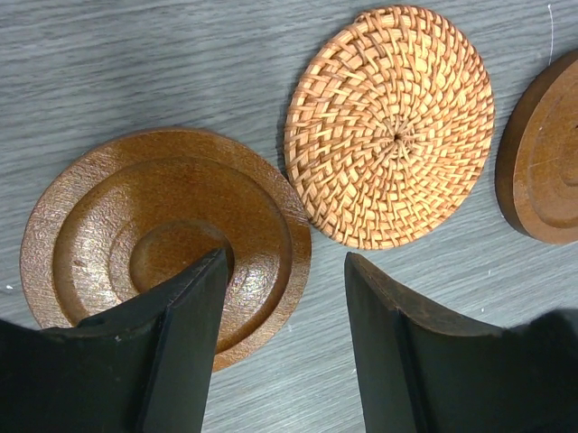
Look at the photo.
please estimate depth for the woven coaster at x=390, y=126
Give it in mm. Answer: approximately 154 mm
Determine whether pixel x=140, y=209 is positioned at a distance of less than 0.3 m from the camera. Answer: yes
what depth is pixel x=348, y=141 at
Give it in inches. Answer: approximately 5.9 in
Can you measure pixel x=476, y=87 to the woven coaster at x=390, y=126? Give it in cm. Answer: approximately 4.7 cm
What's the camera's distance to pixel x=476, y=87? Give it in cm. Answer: approximately 16.1 cm
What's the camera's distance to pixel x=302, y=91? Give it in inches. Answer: approximately 5.4 in
